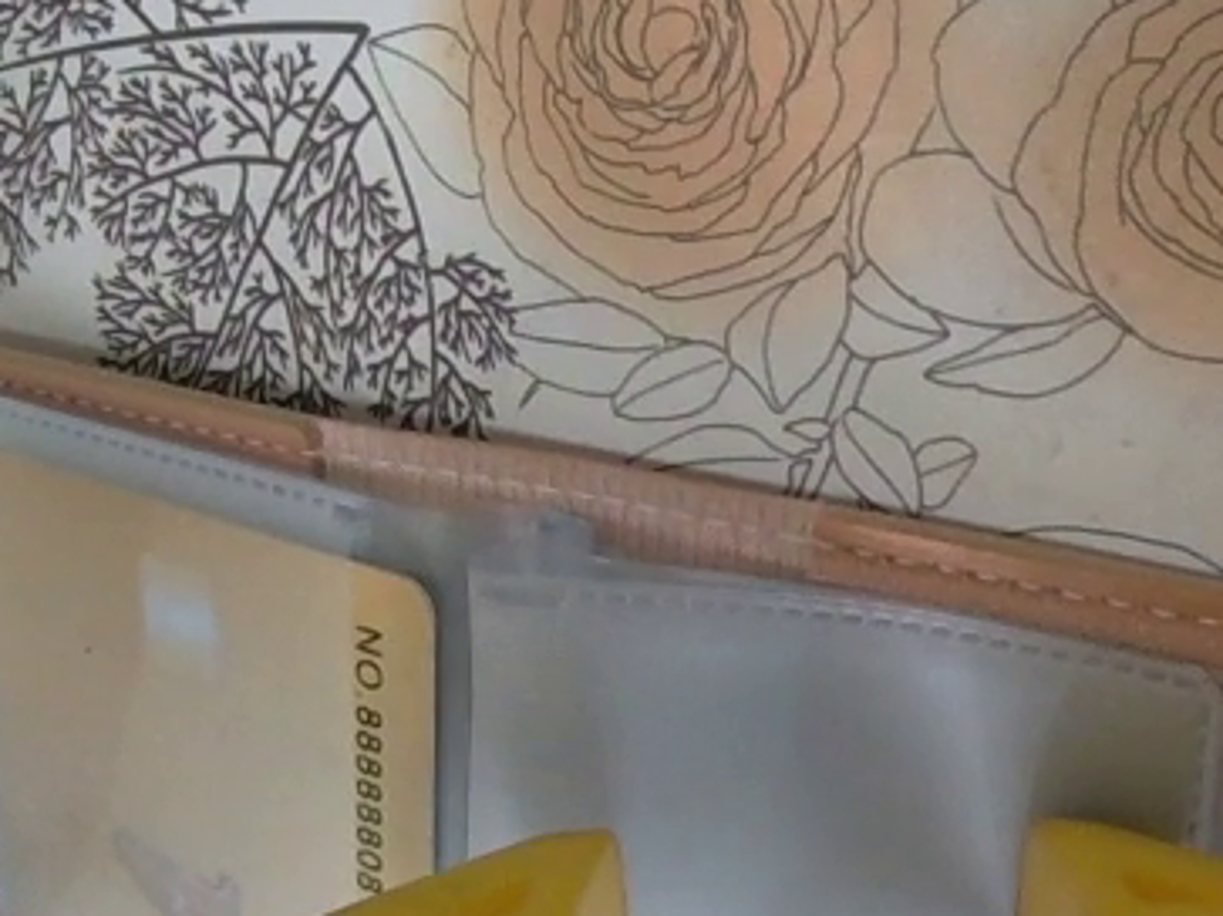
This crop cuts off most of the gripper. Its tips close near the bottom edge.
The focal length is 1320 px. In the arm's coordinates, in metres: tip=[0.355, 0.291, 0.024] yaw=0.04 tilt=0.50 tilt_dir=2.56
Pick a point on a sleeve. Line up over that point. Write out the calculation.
Sleeve: pixel (833, 732)
Spot straight below the gripper: (857, 850)
Gap right in the image ≈ -0.002 m
Gap up in the image ≈ 0.009 m
Image right, in the arm's axes = (cos(yaw), sin(yaw)) = (cos(0.04), sin(0.04)) = (0.999, 0.040)
Image up, in the arm's axes = (-sin(yaw), cos(yaw)) = (-0.040, 0.999)
Move = gap right × image right + gap up × image up = -0.002 × (0.999, 0.040) + 0.009 × (-0.040, 0.999) = (-0.002, 0.009) m
New position = tip + move = (0.355, 0.291) + (-0.002, 0.009) = (0.353, 0.300) m
Distance to move = √((-0.002)² + 0.009²) = 0.009 m
Lined up before the move (within 0.02 m)? 0.009 < 0.02, so yes
